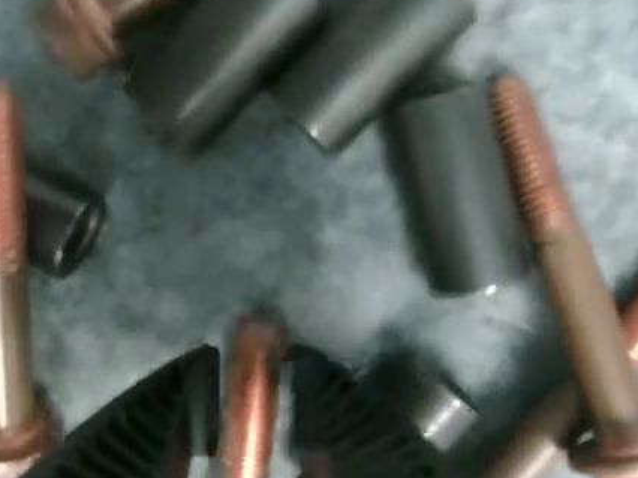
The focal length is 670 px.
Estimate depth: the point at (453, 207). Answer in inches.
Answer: Approximately 4.4 inches.
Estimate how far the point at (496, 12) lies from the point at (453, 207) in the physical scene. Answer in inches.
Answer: Approximately 1.5 inches.
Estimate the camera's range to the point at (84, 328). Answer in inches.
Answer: Approximately 5.0 inches.
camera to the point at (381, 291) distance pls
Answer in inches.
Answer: Approximately 5.0 inches.
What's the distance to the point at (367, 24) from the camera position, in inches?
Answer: Approximately 4.3 inches.
